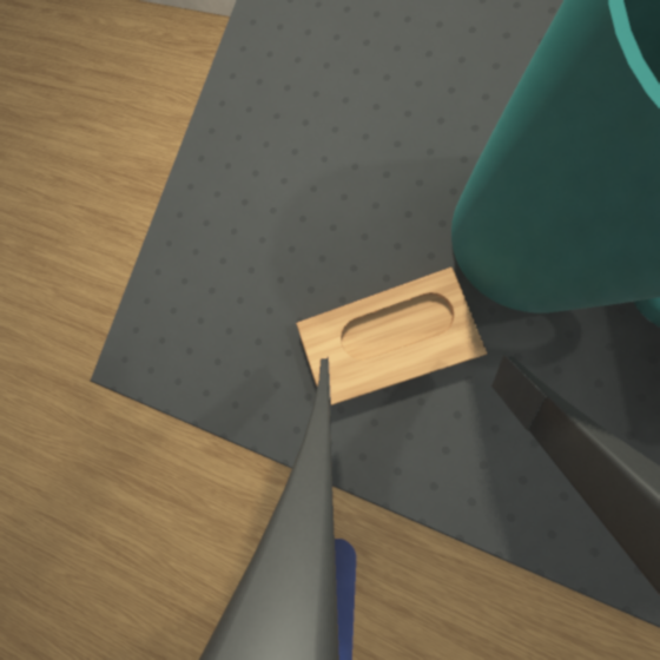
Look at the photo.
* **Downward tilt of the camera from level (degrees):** 81
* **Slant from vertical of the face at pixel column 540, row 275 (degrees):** 2
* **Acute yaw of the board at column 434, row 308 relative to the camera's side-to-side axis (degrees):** 19
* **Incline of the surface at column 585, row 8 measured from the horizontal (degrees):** 90
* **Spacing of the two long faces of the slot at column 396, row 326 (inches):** 0.9
